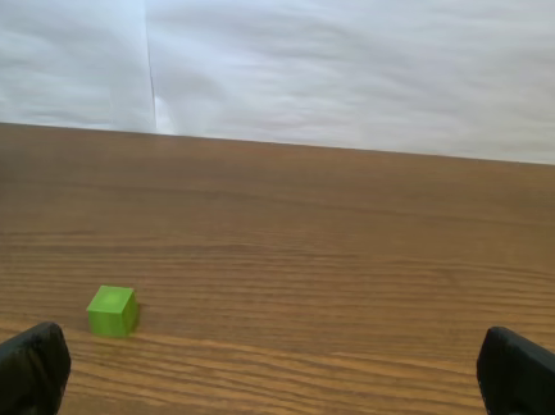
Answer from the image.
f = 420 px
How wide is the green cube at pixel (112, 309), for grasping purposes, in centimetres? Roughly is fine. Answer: Roughly 4 centimetres
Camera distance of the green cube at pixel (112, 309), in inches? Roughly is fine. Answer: Roughly 12 inches
